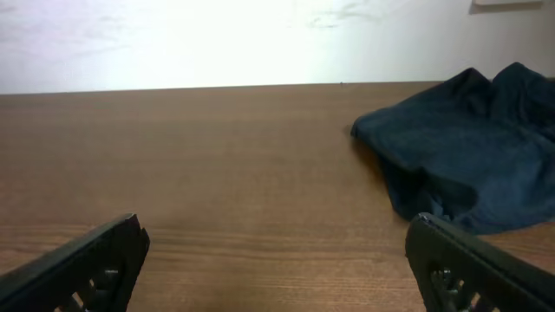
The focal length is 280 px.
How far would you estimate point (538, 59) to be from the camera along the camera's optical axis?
55.7 centimetres

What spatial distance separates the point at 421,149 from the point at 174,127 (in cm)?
37.8

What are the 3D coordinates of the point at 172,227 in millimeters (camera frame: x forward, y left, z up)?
(306, 112, -79)

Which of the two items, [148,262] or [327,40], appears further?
[327,40]

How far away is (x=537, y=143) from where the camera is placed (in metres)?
0.294

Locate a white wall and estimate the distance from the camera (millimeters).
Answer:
[259,39], 553 millimeters

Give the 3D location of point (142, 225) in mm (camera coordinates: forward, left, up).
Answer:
(311, 147, -79)

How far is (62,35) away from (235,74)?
0.354m

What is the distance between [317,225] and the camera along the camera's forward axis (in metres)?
0.298

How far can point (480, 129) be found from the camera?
332mm

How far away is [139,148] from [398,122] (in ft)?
1.244

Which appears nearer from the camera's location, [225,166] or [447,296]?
[447,296]

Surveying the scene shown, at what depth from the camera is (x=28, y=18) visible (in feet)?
1.797

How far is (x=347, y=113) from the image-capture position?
49.1 cm

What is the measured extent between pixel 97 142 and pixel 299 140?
0.328 m

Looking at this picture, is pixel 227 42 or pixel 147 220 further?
pixel 227 42

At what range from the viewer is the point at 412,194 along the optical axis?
0.969 feet

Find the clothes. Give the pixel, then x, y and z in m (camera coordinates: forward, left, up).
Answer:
(473, 156), at (0.275, -0.195, -0.001)

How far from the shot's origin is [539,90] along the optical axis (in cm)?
35.1
